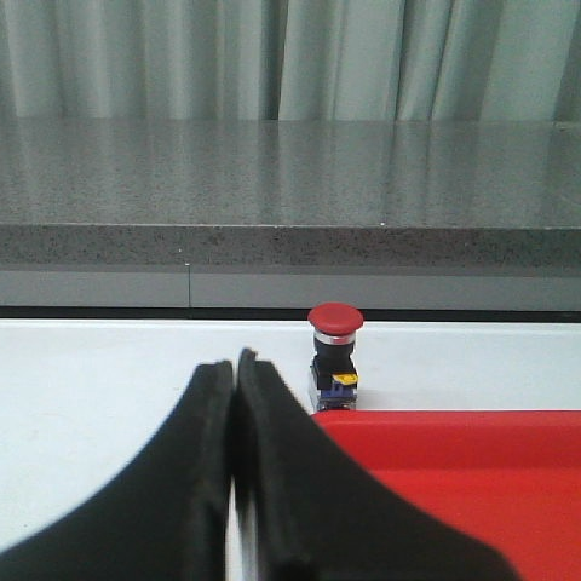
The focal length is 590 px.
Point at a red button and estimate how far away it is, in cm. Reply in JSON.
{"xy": [335, 320], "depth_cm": 41.7}
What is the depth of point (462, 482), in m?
0.38
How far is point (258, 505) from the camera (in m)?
0.08
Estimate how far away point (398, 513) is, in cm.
6.8
